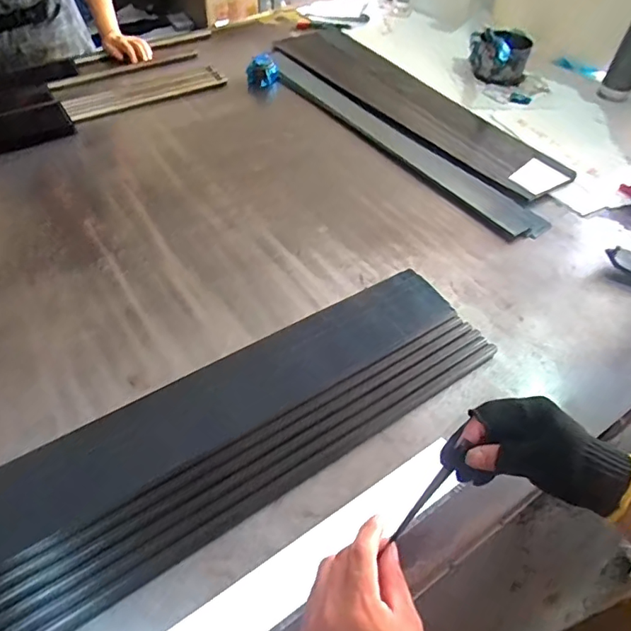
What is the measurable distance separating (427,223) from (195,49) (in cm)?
90.6

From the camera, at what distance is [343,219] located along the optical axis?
0.964 m

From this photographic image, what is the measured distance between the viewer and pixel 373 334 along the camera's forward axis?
768 mm

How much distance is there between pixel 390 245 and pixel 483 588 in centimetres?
91.7

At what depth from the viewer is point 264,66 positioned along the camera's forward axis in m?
1.308

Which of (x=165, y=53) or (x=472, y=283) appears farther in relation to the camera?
(x=165, y=53)

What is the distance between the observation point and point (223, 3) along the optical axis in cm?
224.5

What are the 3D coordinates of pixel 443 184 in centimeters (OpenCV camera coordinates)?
(26.0, -26.7, 103.2)

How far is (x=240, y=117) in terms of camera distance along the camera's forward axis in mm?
1208

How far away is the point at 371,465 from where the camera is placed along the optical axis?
2.122 ft

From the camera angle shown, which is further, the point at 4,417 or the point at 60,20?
the point at 60,20

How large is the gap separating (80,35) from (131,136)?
626mm

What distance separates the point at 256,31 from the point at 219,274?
3.591ft

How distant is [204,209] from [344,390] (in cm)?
46.3

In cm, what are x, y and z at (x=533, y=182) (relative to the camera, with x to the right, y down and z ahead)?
(44.2, -27.0, 102.9)

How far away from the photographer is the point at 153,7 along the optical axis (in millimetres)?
2404

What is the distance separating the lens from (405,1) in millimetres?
1728

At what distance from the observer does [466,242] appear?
92.3 centimetres

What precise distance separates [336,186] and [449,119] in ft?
1.273

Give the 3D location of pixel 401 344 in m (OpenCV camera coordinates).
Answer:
(0.130, 0.044, 0.765)

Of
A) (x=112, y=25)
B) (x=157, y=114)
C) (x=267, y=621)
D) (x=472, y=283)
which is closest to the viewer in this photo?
(x=267, y=621)

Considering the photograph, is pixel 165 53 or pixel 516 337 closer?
pixel 516 337

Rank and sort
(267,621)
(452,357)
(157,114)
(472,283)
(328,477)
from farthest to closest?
(157,114) → (472,283) → (452,357) → (328,477) → (267,621)
